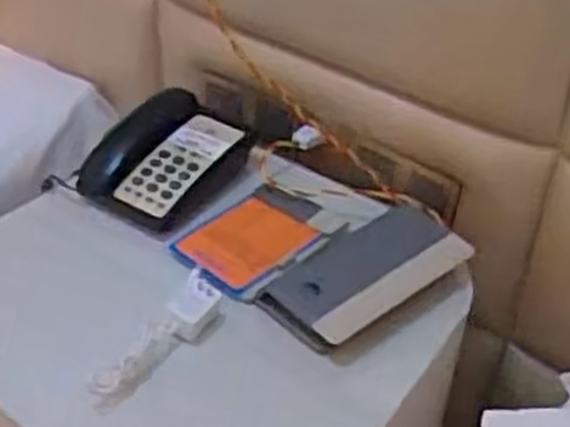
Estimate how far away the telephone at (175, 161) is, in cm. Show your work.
Opposite edges: (191, 92), (108, 212)
Actual span across the view ≈ 19.2 cm
Span in the image = √((191 - 108)² + (212 - 92)²) = 146 px
Focal length ≈ 930 px
Distance from the camera = focal length × actual span / span in the image = 930 × 19.2 / 146 = 122.3 cm
